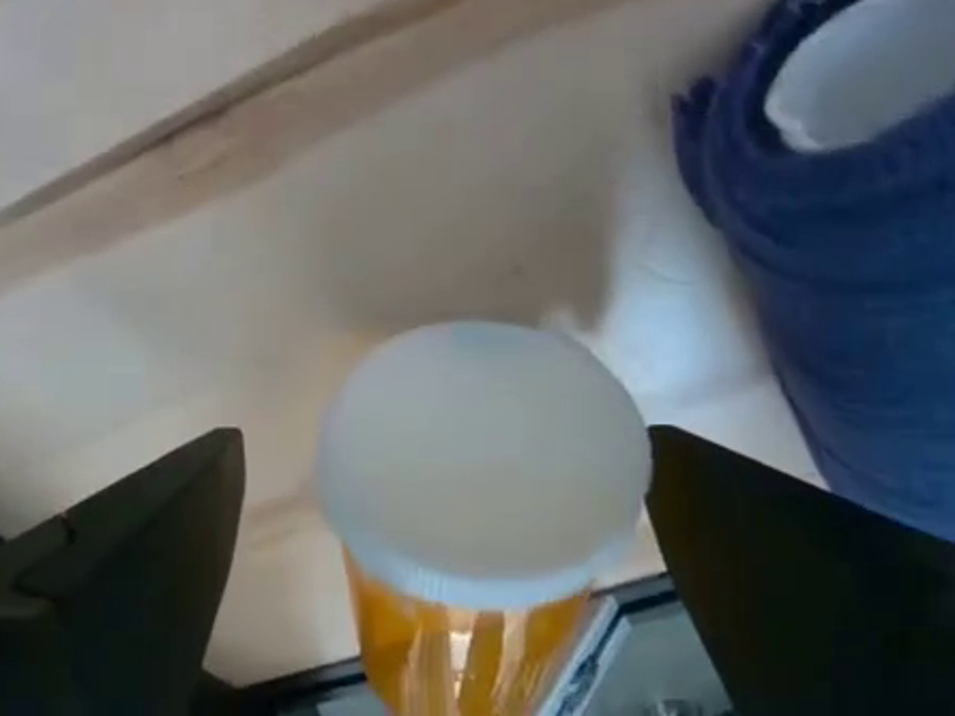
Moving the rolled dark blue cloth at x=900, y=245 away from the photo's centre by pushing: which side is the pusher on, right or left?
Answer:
left
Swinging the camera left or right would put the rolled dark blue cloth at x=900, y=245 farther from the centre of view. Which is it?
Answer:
left
